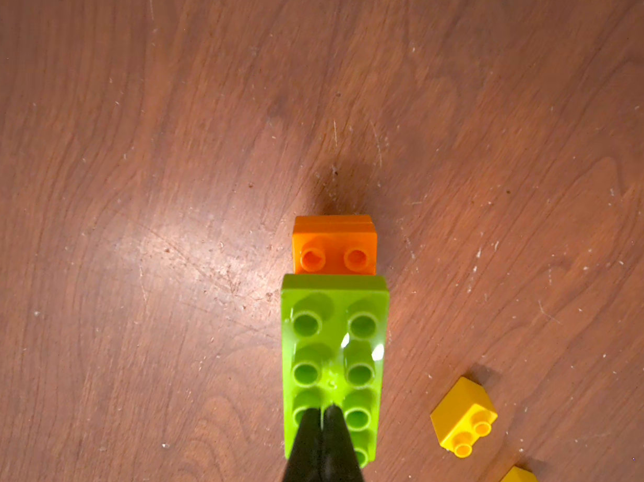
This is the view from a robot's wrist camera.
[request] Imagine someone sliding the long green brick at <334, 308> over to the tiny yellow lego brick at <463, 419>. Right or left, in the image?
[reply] right
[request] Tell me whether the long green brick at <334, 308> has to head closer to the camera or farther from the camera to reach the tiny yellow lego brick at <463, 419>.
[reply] farther
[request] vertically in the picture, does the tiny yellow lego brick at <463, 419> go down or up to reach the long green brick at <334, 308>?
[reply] up
